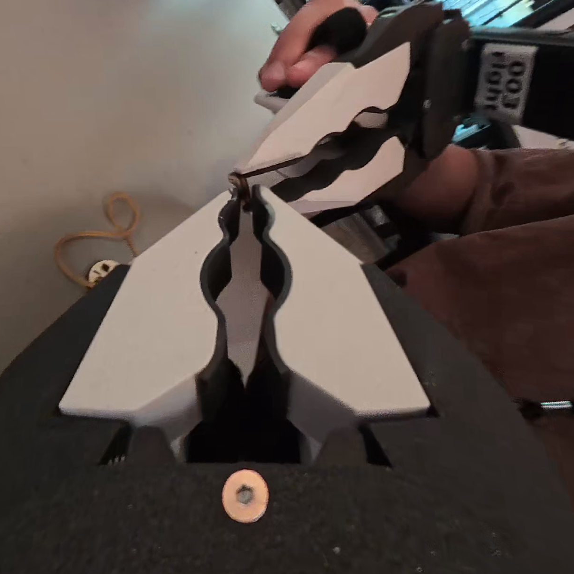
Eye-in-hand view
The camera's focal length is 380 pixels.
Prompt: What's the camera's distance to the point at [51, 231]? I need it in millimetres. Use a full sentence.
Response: Relative to the camera, the point at [51, 231] sits at a depth of 166 millimetres.

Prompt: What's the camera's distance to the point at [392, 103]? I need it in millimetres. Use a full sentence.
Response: Relative to the camera, the point at [392, 103] sits at a depth of 176 millimetres.

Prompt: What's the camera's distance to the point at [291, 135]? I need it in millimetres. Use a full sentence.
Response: Relative to the camera, the point at [291, 135] sits at a depth of 145 millimetres.

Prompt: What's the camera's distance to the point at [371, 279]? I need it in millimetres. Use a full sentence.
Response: Relative to the camera, the point at [371, 279] sits at a depth of 95 millimetres.

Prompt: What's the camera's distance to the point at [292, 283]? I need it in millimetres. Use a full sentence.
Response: Relative to the camera, the point at [292, 283] sits at a depth of 92 millimetres.

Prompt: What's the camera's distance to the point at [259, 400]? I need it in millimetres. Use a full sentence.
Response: Relative to the camera, the point at [259, 400] sits at a depth of 243 millimetres.

